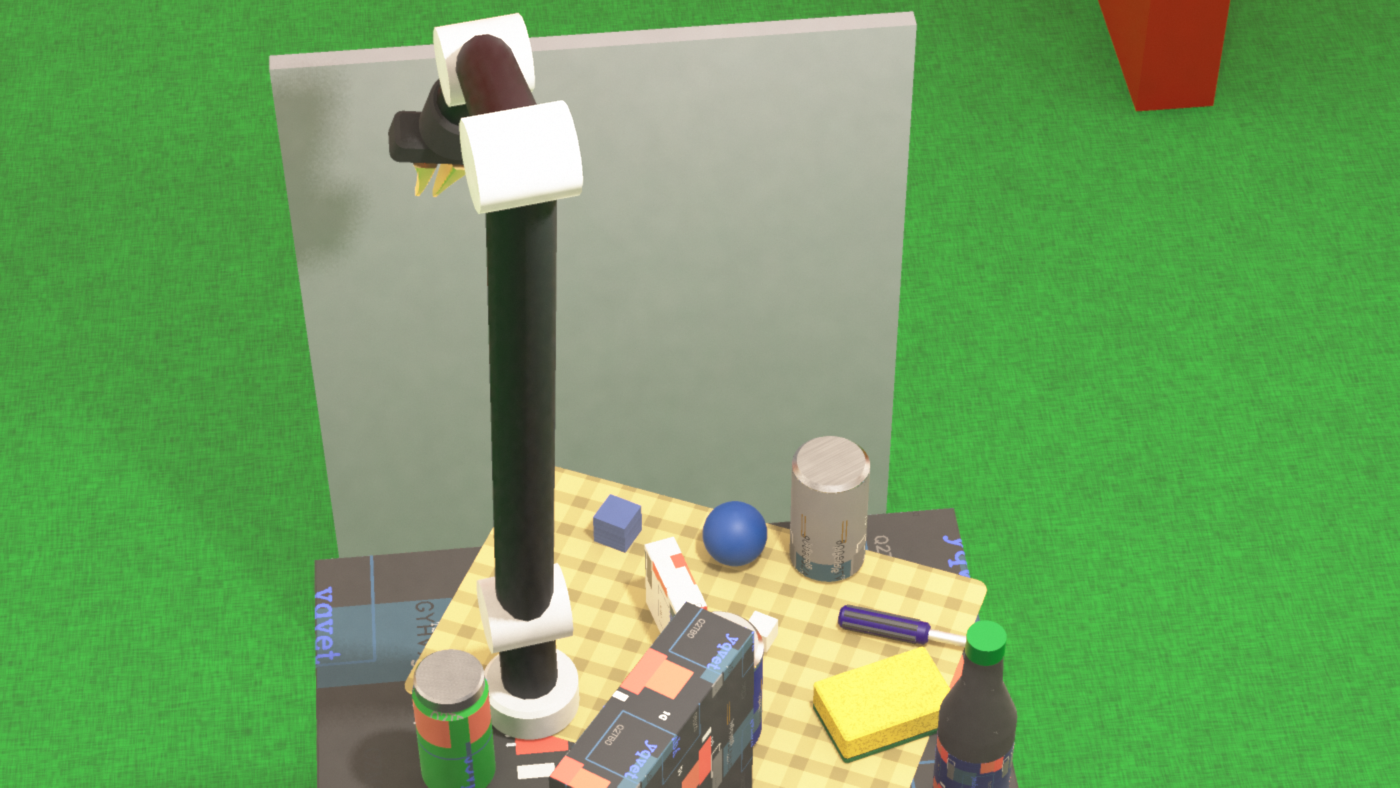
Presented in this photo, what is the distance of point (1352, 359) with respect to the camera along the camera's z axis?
11.434 feet

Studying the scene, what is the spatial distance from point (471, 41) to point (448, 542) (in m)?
0.97

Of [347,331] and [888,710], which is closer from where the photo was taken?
[888,710]

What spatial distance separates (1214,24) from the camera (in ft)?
12.24

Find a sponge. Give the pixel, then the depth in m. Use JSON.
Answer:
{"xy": [881, 704], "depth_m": 2.295}

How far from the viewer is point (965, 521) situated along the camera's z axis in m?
3.29

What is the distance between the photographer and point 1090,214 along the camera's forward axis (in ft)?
12.07

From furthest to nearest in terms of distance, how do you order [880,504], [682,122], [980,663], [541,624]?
[880,504]
[682,122]
[541,624]
[980,663]

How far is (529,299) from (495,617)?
1.398ft

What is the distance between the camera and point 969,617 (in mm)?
2404

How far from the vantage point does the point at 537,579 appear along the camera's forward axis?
2.17 m

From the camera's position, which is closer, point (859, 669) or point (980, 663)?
point (980, 663)

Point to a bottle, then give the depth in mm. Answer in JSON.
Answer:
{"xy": [977, 717], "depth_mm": 2123}

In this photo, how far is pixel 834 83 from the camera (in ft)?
8.52

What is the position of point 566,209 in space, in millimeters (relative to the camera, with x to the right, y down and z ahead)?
(-127, -176, 2669)

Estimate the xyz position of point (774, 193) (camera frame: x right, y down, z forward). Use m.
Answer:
(0.071, -0.192, 2.683)

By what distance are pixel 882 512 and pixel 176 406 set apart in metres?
0.94

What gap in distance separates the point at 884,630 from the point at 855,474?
136 millimetres

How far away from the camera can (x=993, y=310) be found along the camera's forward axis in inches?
139.80
